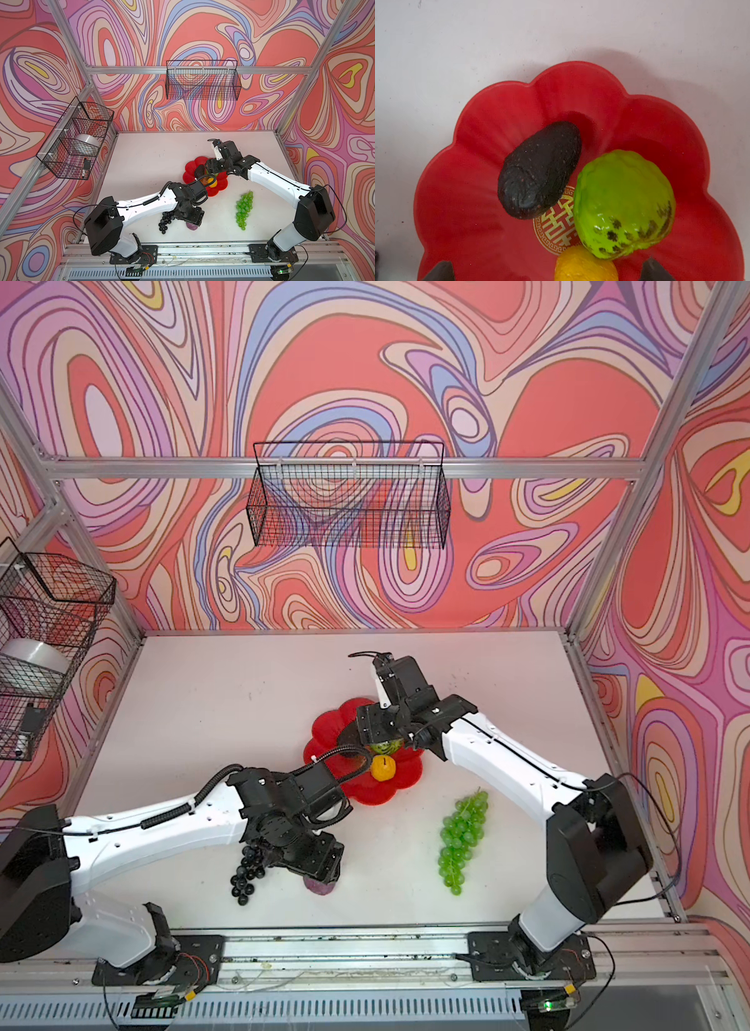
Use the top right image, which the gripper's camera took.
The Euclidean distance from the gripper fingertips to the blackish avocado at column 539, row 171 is 12 centimetres.
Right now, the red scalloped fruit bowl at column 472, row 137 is 17 centimetres from the gripper tips.
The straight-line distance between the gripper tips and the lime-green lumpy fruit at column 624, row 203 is 9 centimetres.
